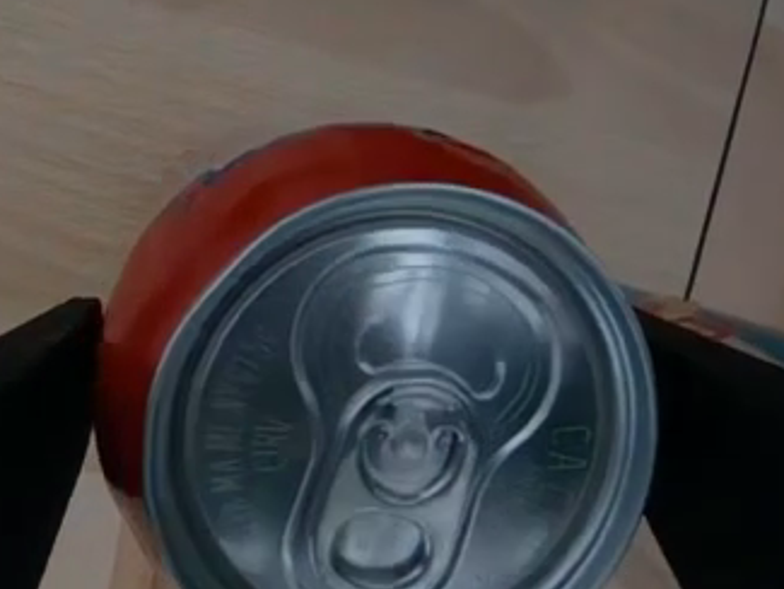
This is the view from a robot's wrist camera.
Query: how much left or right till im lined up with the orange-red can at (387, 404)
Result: right by 0.1 cm
